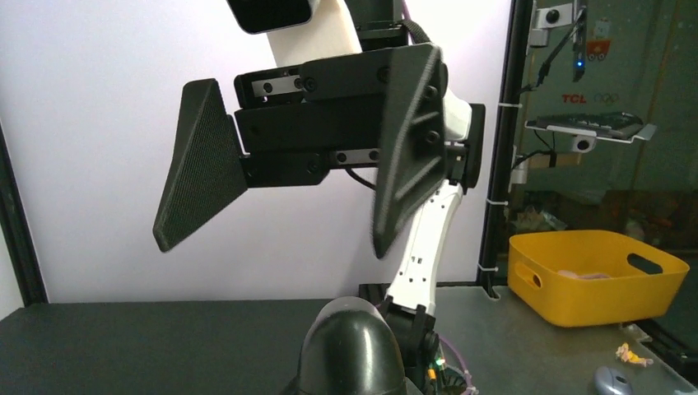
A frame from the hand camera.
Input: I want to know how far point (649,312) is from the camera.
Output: 693 millimeters.
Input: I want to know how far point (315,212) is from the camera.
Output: 771 millimeters.
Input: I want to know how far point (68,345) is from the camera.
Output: 631 millimeters.
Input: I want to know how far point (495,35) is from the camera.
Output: 691 millimeters.
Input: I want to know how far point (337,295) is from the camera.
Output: 831 millimeters.
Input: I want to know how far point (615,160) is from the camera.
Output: 2626 millimeters.
